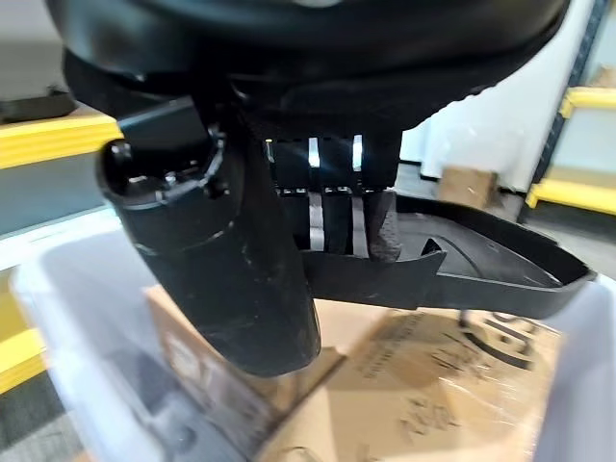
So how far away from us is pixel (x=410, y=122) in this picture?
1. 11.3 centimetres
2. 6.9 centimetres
2
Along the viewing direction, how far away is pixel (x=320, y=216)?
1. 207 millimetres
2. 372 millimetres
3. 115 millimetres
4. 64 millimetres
3
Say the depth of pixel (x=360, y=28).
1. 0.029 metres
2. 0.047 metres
2
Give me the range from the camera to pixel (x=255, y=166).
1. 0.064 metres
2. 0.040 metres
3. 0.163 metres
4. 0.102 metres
1
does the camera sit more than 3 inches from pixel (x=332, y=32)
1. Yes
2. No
2
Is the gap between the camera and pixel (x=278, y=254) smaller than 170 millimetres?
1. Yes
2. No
1
